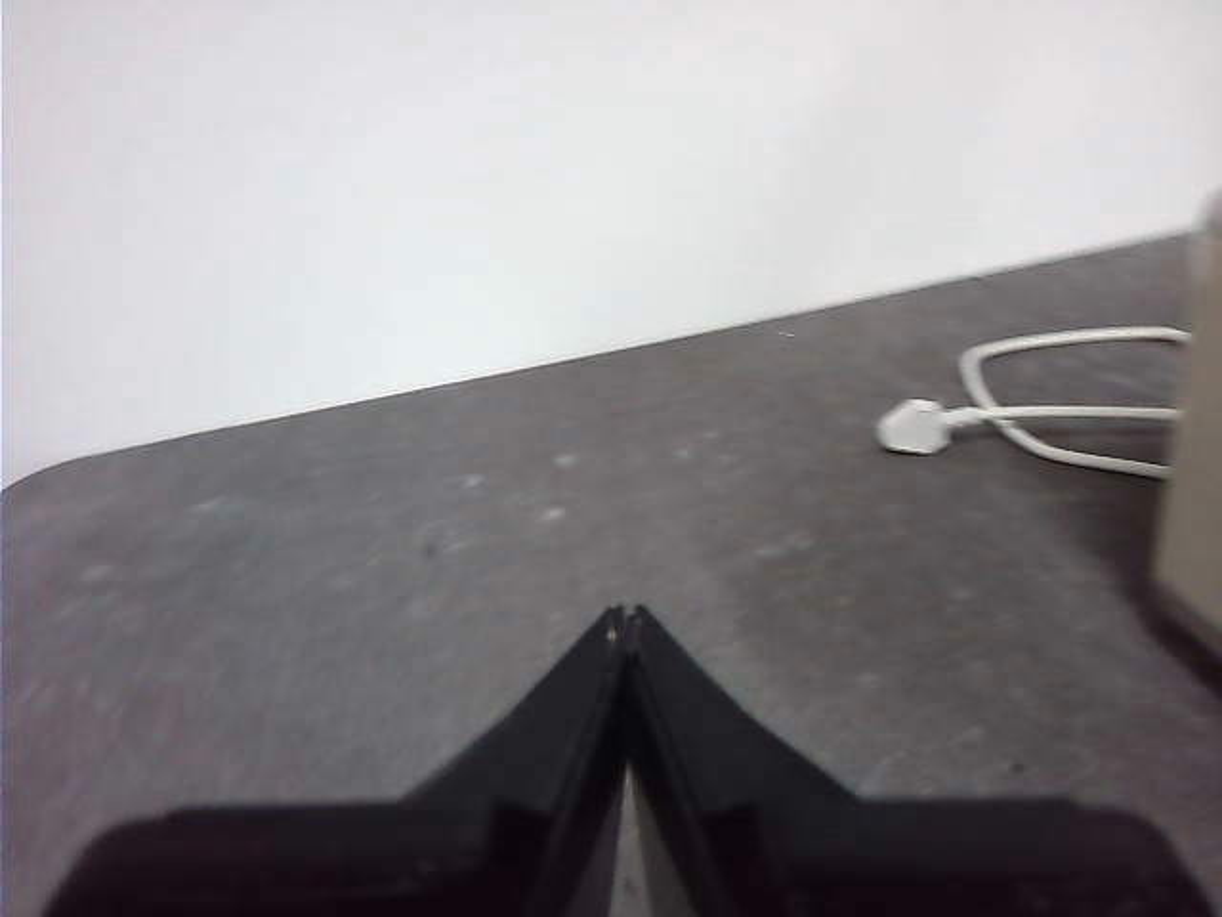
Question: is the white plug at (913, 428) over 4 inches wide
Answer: no

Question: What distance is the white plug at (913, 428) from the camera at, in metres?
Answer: The white plug at (913, 428) sits about 0.531 metres away.

